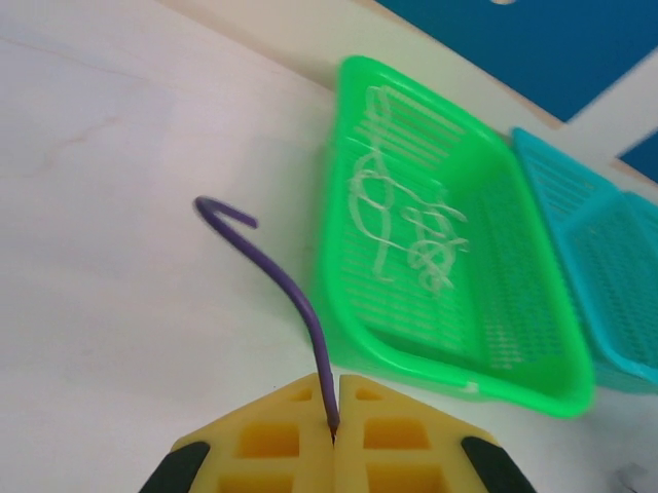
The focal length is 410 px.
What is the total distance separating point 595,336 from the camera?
1.189 feet

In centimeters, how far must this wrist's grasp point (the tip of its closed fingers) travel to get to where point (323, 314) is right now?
17.1

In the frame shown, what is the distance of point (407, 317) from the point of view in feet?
1.308

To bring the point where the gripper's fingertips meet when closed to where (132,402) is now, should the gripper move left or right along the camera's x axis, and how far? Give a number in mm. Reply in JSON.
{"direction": "left", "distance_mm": 125}

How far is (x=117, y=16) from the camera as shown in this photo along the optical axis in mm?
438

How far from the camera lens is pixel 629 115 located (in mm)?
599

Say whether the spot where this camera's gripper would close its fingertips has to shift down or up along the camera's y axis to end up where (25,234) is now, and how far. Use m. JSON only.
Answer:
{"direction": "up", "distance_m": 0.043}

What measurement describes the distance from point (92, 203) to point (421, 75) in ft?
1.484

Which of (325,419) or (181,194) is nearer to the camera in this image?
(325,419)

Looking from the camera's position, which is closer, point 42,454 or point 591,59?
point 42,454

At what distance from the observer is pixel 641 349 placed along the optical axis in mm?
533

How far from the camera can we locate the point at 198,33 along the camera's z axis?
495 mm

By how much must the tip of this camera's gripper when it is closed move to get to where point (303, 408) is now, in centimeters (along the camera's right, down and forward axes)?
(-0.6, -0.5, -1.9)

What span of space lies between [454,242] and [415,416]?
0.444 metres

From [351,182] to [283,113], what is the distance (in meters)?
0.121

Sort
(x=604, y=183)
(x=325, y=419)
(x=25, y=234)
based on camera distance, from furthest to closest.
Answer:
(x=604, y=183) > (x=25, y=234) > (x=325, y=419)

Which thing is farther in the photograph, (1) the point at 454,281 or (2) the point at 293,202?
(1) the point at 454,281

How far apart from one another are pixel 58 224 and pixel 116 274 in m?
0.056

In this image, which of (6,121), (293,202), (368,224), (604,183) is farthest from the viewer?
(604,183)

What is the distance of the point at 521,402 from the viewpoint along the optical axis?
280 millimetres

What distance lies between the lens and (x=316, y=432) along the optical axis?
6.7cm

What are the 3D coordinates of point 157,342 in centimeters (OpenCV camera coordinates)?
(-11.9, 6.7, 27.8)

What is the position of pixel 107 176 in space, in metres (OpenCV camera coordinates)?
(-0.181, -0.057, 0.328)

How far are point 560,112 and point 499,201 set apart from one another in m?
0.232

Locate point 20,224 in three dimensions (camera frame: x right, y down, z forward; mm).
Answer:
(-213, -15, 275)

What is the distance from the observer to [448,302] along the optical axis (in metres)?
0.440

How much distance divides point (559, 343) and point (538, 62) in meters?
0.391
